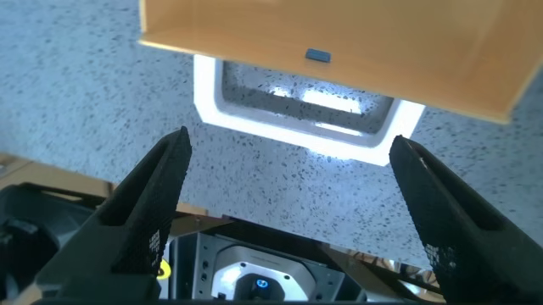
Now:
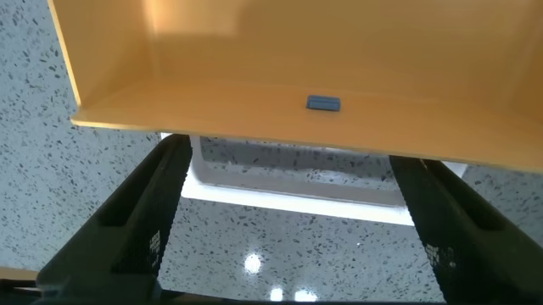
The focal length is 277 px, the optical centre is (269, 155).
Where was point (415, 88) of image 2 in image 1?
[396, 36]
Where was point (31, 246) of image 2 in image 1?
[63, 145]
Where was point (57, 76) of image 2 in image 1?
out of view
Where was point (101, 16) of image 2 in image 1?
out of view
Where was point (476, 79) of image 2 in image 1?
[445, 34]
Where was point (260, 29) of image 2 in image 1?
out of view
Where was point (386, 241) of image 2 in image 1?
[358, 173]
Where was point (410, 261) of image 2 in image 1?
[375, 194]
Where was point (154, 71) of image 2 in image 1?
out of view
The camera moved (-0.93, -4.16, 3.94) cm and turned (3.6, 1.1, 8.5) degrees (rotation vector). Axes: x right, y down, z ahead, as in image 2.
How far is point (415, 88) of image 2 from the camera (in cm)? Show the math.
In image 1: (396, 36)
Lens distortion: small
With the camera's turn undone = (396, 36) rotated by (-3.6, -1.1, -8.5) degrees = (369, 41)
Parallax in y = 41 - 88 = -47 px
Pixels from centre = 41 - 155 = -114 px
Depth = (focal length · move down - pixels from centre · move ahead) / parallax = (277 · (-4.16) - (-114) · 3.94) / (-47) = (-1152.32 - (-449.16)) / (-47) = -703.16 / (-47) = 15.0 cm
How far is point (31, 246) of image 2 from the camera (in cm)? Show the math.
In image 1: (63, 145)
Lens distortion: small
With the camera's turn undone = (63, 145) rotated by (-3.6, -1.1, -8.5) degrees = (56, 194)
Parallax in y = 194 - 246 = -52 px
Pixels from centre = 194 - 155 = 39 px
Depth = (focal length · move down - pixels from centre · move ahead) / parallax = (277 · (-4.16) - 39 · 3.94) / (-52) = (-1152.32 - 153.66) / (-52) = -1305.98 / (-52) = 25.1 cm
